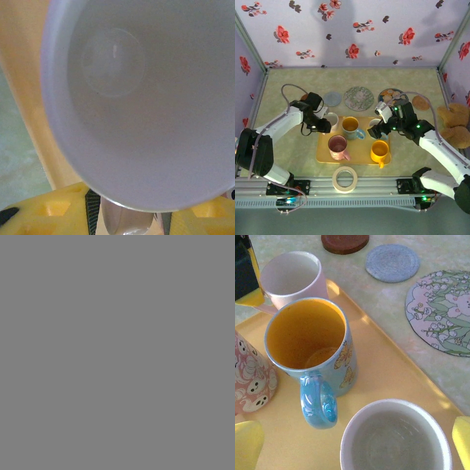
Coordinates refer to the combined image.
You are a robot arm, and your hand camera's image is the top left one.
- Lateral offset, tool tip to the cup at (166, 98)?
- right 2 cm
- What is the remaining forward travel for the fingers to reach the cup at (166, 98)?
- 3 cm
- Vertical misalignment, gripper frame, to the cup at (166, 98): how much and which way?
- up 3 cm
